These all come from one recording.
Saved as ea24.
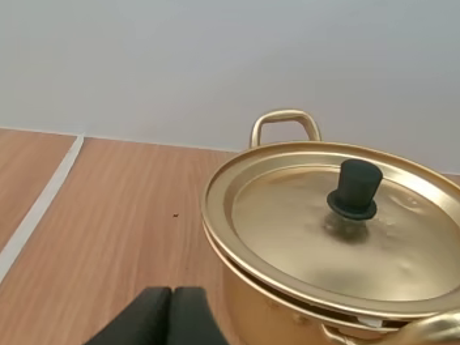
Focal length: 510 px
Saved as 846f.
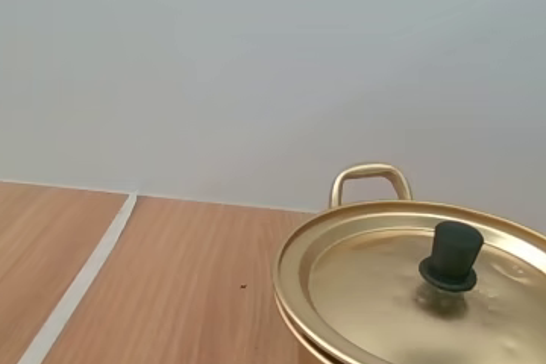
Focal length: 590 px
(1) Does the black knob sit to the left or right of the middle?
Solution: right
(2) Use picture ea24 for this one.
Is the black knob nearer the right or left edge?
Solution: right
